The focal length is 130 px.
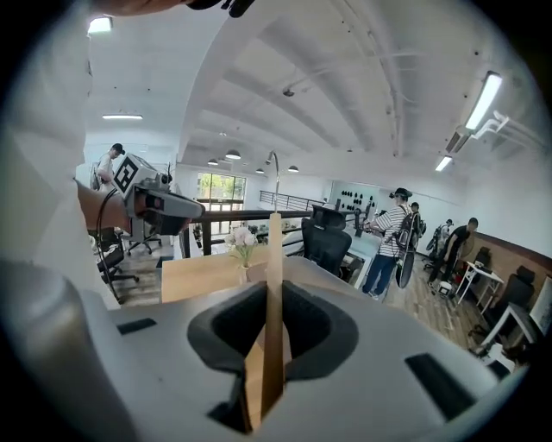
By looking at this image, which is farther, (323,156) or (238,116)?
(323,156)

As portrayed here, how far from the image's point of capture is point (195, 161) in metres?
5.47

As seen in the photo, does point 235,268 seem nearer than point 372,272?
Yes

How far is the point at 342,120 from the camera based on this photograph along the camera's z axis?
303.2cm

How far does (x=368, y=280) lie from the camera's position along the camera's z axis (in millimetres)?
1464

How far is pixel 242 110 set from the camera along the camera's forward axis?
3267 millimetres

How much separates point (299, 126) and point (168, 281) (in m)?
5.13

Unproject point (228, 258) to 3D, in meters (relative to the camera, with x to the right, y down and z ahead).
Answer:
(-0.308, 0.260, 0.811)

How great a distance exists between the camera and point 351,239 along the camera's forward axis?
89.0 centimetres

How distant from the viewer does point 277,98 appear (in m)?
2.65

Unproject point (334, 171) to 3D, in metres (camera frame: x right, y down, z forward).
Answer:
(2.718, -2.219, 5.563)

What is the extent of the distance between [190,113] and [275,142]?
466.6 cm

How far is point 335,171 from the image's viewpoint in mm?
5510

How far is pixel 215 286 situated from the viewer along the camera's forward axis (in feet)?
1.79

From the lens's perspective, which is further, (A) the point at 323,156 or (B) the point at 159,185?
(A) the point at 323,156

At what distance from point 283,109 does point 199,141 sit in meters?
4.00

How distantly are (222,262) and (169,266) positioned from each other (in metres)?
0.32

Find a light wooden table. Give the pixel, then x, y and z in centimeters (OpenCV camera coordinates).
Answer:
(194, 274), at (-42.4, 29.2, 58.6)

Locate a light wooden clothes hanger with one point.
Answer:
(274,258)
